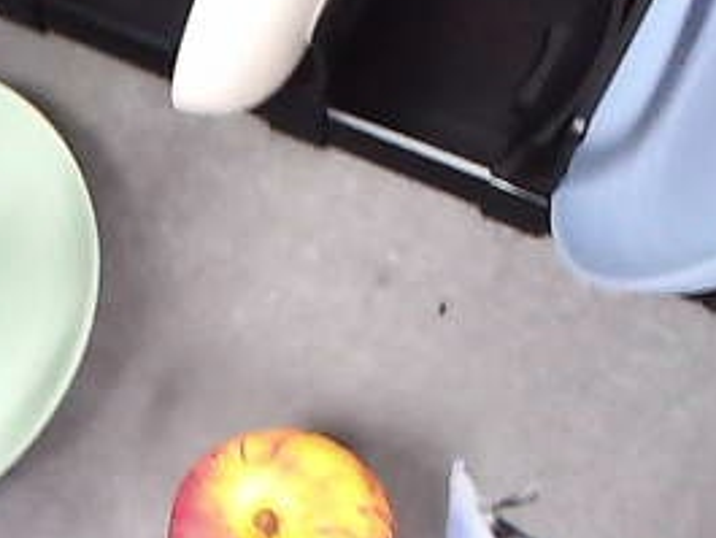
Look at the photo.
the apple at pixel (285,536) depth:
36 cm
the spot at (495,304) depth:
45 cm
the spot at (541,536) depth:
42 cm
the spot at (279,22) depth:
35 cm
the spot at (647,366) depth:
44 cm
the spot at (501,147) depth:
46 cm
